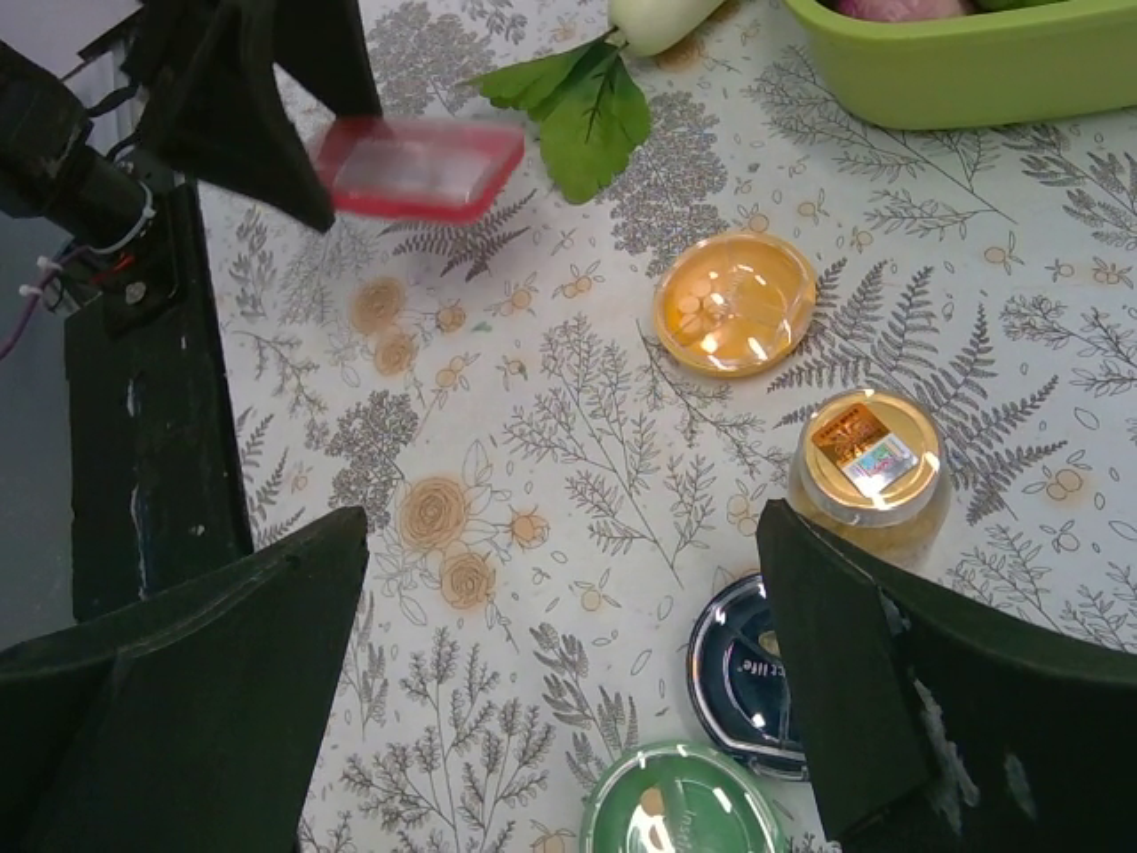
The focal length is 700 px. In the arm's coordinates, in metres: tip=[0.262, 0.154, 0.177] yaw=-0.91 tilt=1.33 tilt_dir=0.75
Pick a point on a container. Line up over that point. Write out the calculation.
Container: pixel (1056, 61)
Spot straight below the gripper: (687, 633)
Error right in the picture ~ 0.170 m
Error up in the picture ~ 0.206 m
Picture right, in the arm's axes = (cos(yaw), sin(yaw)) = (cos(-0.91), sin(-0.91)) = (0.614, -0.790)
Picture up, in the arm's axes = (-sin(yaw), cos(yaw)) = (0.790, 0.614)
Move = error right * picture right + error up * picture up = 0.170 * (0.614, -0.790) + 0.206 * (0.790, 0.614) = (0.267, -0.008) m
Goal = tip + move = (0.262, 0.154) + (0.267, -0.008) = (0.529, 0.146) m
Length of the move = sqrt(0.267**2 + (-0.008)**2) = 0.267 m
Lined up before the move (within 0.02 m)? 0.267 >= 0.02, so no
